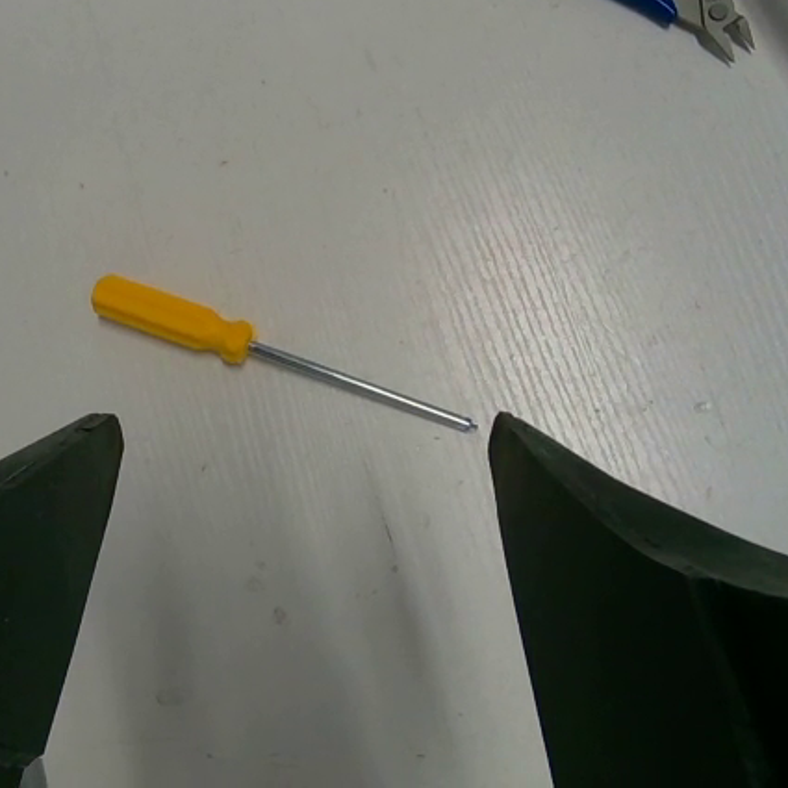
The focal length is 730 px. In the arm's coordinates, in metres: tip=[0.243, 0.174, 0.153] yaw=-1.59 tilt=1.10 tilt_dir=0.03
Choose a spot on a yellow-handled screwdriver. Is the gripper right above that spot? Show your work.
Yellow-handled screwdriver: at (141, 306)
Going straight down, the gripper lands at: (354, 472)
Error right in the image ≈ -0.085 m
Error up in the image ≈ 0.065 m
Image right, in the arm's axes = (cos(yaw), sin(yaw)) = (cos(-1.59), sin(-1.59)) = (-0.019, -1.000)
Image up, in the arm's axes = (-sin(yaw), cos(yaw)) = (1.000, -0.019)
Move = error right * image right + error up * image up = -0.085 * (-0.019, -1.000) + 0.065 * (1.000, -0.019) = (0.067, 0.084) m
New position = tip + move = (0.243, 0.174) + (0.067, 0.084) = (0.310, 0.258) m
Distance to move = sqrt(0.067^2 + 0.084^2) = 0.107 m
Lined up (within 0.02 m)? 0.107 >= 0.02, so no
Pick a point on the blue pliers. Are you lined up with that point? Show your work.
Blue pliers: at (707, 13)
Going straight down, the gripper lands at: (354, 472)
Error right in the image ≈ 0.146 m
Error up in the image ≈ 0.185 m
Image right, in the arm's axes = (cos(yaw), sin(yaw)) = (cos(-1.59), sin(-1.59)) = (-0.019, -1.000)
Image up, in the arm's axes = (-sin(yaw), cos(yaw)) = (1.000, -0.019)
Move = error right * image right + error up * image up = 0.146 * (-0.019, -1.000) + 0.185 * (1.000, -0.019) = (0.182, -0.150) m
New position = tip + move = (0.243, 0.174) + (0.182, -0.150) = (0.425, 0.024) m
Distance to move = sqrt(0.182^2 + (-0.150)^2) = 0.236 m
Lined up (within 0.02 m)? 0.236 >= 0.02, so no
